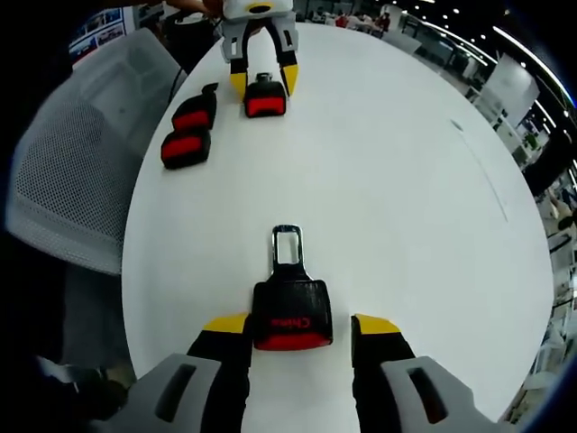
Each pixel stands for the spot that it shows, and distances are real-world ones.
**Question:** The spot at (396, 121) and the spot at (283, 326): distance? Roughly is fine.
**Answer:** Around 32 cm.

**Question:** How far is the spot at (396, 121) from me, looking through this camera? Roughly is fine.
**Answer:** Around 24 cm.

**Question:** From the camera's point of view, which is nearer: the spot at (211, 314) or the spot at (202, 130)?
**Answer:** The spot at (211, 314).

